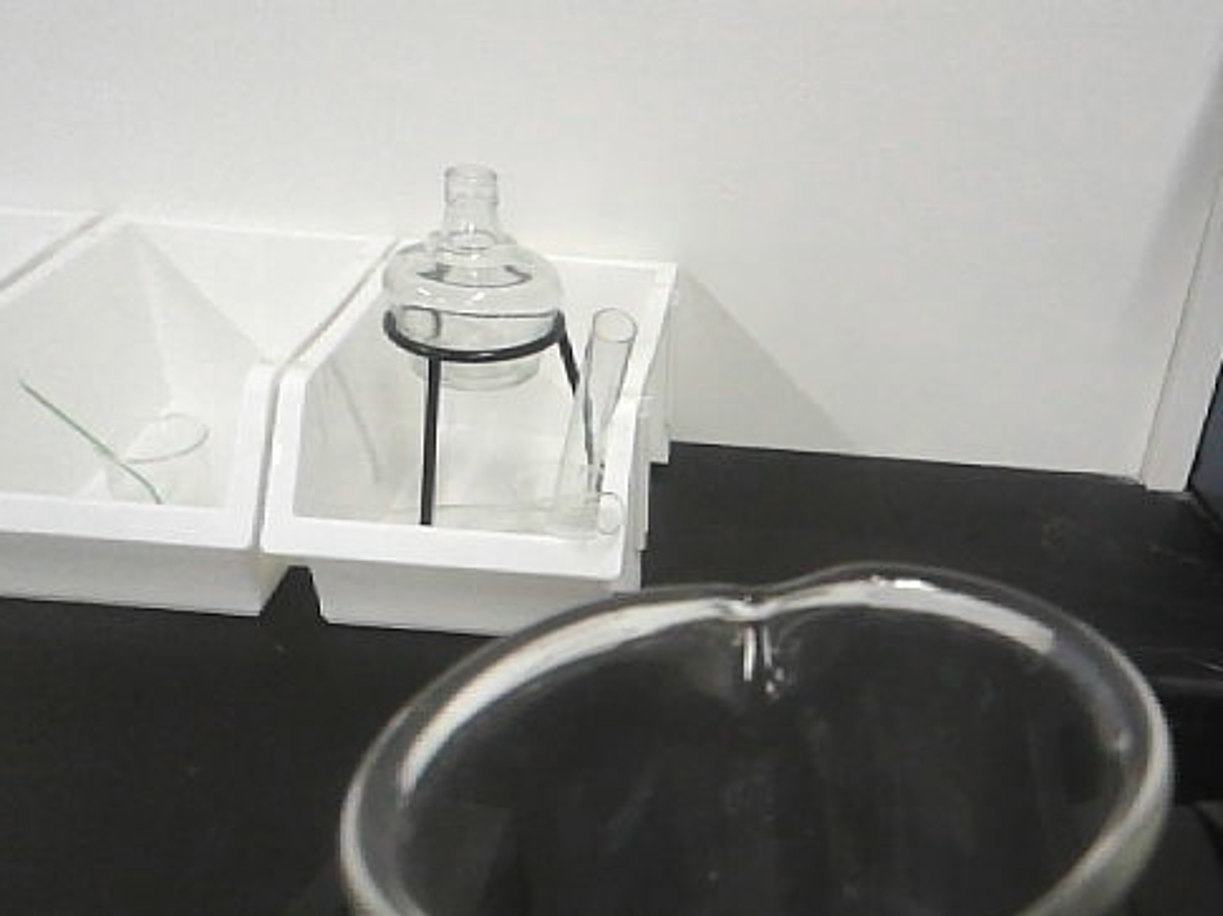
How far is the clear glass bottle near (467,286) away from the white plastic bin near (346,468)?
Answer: Somewhere around 0.111 m.
